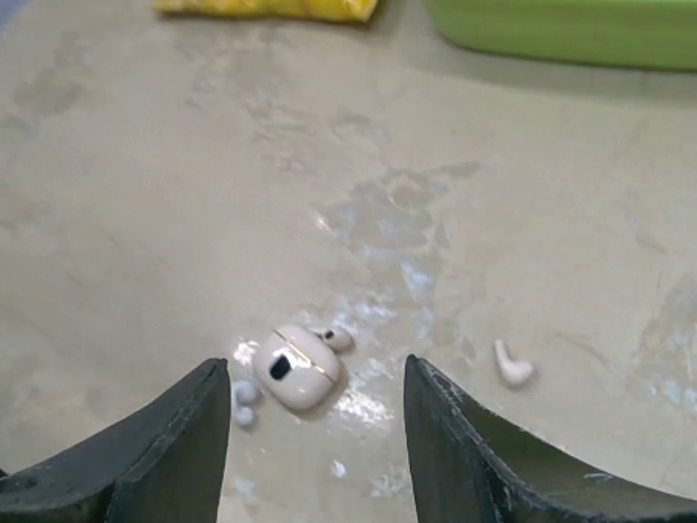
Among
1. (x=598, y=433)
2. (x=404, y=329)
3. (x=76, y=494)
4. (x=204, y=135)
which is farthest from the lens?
(x=204, y=135)

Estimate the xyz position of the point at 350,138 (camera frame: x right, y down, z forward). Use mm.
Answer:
(1, -94, 477)

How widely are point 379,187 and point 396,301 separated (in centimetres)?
9.4

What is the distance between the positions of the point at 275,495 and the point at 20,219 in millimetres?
342

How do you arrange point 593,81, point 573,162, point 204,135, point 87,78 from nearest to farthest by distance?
point 573,162 → point 593,81 → point 204,135 → point 87,78

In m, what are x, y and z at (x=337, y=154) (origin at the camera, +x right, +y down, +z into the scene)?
(-0.009, -0.081, 0.472)

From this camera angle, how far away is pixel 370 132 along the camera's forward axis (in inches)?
18.68

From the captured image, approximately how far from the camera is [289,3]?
1.755 feet

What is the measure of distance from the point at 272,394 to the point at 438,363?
0.351 feet

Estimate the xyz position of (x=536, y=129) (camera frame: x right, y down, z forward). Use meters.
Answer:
(0.132, -0.092, 0.441)

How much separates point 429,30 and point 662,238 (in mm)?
254

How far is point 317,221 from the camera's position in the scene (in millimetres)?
446

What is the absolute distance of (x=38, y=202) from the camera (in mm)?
526

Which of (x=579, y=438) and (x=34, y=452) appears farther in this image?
(x=34, y=452)

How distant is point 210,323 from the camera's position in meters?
0.42

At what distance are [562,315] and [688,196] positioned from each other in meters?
0.11

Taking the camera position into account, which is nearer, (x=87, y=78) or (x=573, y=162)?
(x=573, y=162)

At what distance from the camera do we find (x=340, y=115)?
491mm

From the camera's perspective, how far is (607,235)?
1.277ft

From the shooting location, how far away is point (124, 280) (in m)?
0.46

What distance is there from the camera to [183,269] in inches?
17.81

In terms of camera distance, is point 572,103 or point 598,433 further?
point 572,103

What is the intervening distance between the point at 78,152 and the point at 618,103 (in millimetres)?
444
